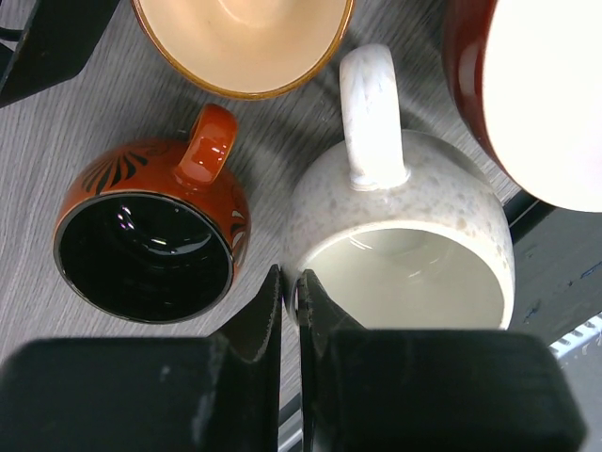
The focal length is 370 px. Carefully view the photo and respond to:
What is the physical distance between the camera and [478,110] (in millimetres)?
103

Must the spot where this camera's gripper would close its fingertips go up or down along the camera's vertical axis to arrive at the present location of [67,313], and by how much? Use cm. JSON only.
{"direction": "down", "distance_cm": 3.8}

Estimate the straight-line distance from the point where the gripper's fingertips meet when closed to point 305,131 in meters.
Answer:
0.074

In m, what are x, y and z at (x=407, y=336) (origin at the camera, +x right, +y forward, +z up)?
(0.010, 0.035, -0.010)

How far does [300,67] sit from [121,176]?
0.076 metres

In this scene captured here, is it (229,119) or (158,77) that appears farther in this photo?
(158,77)

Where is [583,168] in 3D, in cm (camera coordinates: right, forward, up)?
(9.0, 11.6, 1.9)

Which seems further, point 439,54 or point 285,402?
point 285,402

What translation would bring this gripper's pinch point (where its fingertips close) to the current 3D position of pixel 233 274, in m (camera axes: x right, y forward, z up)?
(-0.025, 0.007, -0.001)

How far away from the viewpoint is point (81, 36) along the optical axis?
0.402 ft

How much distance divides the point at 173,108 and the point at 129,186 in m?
0.058

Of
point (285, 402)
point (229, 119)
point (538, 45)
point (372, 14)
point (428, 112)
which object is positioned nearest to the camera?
point (538, 45)

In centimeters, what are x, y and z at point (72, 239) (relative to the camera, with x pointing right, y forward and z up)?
(-9.3, 14.8, -0.5)

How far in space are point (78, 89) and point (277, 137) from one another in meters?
0.093

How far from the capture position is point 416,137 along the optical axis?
136 mm

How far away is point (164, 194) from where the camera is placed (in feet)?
0.436

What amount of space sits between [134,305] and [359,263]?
4.32 inches

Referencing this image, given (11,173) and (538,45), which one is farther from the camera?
(11,173)

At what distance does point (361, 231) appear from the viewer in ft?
0.380

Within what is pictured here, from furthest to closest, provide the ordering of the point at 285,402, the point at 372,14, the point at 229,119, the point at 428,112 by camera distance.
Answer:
1. the point at 285,402
2. the point at 428,112
3. the point at 372,14
4. the point at 229,119

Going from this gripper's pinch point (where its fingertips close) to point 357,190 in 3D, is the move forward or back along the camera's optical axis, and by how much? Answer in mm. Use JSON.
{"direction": "back", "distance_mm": 27}

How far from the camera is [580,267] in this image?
9.54 inches

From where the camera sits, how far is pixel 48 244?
0.212 m

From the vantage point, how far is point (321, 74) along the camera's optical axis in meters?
0.168

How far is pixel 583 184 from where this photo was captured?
11.7cm

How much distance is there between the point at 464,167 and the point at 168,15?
0.347 feet

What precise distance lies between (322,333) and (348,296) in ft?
0.333
